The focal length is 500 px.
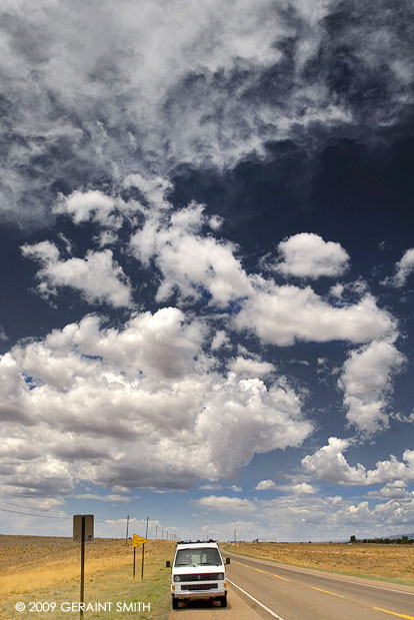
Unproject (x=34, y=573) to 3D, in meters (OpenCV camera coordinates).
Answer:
(-16.76, 25.65, 48.53)

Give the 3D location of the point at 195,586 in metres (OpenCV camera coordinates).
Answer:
(-0.39, 9.45, 17.05)

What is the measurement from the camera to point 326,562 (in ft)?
208

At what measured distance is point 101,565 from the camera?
50.6 meters

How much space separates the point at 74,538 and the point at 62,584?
782 inches

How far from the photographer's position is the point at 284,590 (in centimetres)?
2330

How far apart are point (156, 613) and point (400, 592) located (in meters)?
12.3

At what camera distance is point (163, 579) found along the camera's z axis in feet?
107

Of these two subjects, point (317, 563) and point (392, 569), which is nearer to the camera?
point (392, 569)

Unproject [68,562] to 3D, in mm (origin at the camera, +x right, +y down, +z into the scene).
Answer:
(-18699, 34158, 67438)

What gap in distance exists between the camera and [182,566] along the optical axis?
58.9ft

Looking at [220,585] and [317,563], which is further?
[317,563]

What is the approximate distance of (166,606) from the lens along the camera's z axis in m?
18.2

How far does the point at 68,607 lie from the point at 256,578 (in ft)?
55.8

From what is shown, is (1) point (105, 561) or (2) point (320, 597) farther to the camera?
(1) point (105, 561)

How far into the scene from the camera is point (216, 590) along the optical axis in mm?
17062

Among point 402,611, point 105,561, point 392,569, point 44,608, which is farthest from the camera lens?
point 105,561

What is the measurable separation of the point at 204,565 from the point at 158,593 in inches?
275

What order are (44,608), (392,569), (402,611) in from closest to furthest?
(402,611)
(44,608)
(392,569)

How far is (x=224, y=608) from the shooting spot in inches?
664

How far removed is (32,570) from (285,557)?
3857 cm

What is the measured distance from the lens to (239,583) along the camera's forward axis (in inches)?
1093

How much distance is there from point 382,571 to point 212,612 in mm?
36898
